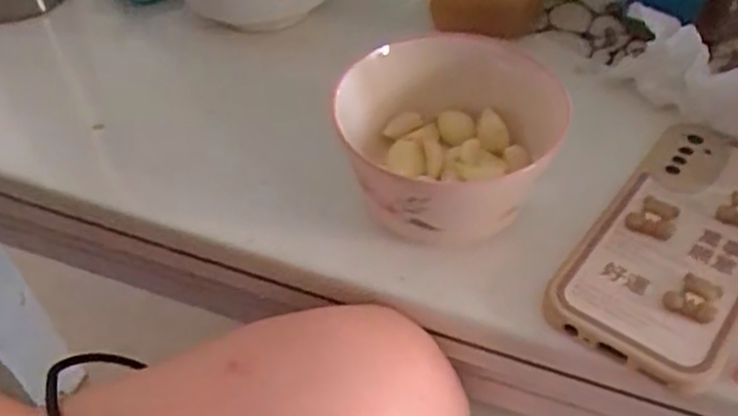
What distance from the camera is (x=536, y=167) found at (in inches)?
12.49

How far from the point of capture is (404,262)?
34.9cm

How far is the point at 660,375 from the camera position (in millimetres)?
296

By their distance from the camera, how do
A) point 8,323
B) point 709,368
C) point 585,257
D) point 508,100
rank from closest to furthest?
point 709,368
point 585,257
point 508,100
point 8,323

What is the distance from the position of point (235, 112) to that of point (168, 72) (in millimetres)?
54

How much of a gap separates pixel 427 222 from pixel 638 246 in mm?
102

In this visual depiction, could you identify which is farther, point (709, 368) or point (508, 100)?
point (508, 100)

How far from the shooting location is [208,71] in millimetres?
517

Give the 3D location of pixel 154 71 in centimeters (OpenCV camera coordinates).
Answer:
(-15.6, -9.9, 52.9)

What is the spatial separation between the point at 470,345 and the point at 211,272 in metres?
0.15

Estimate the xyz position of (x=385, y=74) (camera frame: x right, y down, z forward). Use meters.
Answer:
(0.009, -0.073, 0.391)

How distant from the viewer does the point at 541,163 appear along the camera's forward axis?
1.033 feet

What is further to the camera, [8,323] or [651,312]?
[8,323]

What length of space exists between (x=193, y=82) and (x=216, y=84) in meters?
0.02

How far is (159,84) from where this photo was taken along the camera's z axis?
1.747 feet

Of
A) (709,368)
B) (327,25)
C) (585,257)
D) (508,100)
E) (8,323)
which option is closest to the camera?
(709,368)

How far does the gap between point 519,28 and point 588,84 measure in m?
0.09

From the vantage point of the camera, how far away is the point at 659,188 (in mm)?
364

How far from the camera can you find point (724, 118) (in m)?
0.39

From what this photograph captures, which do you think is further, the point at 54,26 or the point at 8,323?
the point at 8,323

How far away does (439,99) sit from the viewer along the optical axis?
1.293 ft

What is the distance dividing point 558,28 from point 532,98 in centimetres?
15.1

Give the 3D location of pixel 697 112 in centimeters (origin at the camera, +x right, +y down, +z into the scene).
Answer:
(18.9, -5.5, 40.6)
